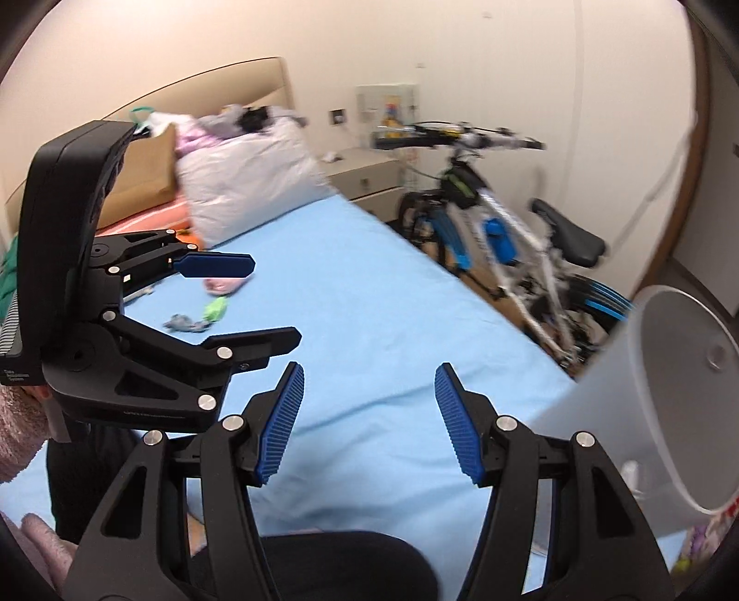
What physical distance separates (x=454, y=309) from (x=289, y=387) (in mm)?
494

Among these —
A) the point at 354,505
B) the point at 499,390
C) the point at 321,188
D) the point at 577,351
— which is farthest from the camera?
the point at 321,188

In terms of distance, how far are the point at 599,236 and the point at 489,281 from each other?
0.446m

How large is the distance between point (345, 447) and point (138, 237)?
1.169ft

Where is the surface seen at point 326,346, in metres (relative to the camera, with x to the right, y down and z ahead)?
(-0.077, 0.088, 0.507)

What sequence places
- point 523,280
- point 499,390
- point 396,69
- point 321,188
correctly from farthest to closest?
point 396,69 → point 321,188 → point 523,280 → point 499,390

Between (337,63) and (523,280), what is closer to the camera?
(523,280)

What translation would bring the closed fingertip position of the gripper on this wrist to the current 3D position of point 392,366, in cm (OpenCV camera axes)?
(3.8, 7.8, 33.1)

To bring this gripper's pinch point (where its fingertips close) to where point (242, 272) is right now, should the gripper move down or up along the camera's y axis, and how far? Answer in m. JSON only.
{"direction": "up", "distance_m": 0.055}

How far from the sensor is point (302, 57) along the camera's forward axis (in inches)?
40.63

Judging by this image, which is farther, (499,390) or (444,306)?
(444,306)

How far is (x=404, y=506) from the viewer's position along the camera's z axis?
0.295 metres

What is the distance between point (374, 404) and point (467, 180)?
69.5cm

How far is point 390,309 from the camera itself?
0.562 m

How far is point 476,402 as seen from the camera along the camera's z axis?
9.0cm

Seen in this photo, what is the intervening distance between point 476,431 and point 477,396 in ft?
0.067

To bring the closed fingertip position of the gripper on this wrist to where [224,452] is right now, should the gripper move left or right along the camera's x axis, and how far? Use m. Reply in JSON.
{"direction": "left", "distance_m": 0.039}

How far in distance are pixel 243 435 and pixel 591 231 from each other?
1.074 metres

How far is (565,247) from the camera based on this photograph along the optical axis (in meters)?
0.572

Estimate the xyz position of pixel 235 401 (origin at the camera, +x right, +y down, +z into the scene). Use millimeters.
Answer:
(-228, 177, 426)

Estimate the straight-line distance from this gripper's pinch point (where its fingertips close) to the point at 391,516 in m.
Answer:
0.293

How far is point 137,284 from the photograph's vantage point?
0.123 metres

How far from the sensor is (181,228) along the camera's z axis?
744 millimetres

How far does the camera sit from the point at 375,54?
1.175m

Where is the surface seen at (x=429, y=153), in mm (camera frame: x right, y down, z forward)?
(308, -736, 1298)

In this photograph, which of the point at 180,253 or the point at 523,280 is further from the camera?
the point at 523,280

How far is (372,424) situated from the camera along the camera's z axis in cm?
38.7
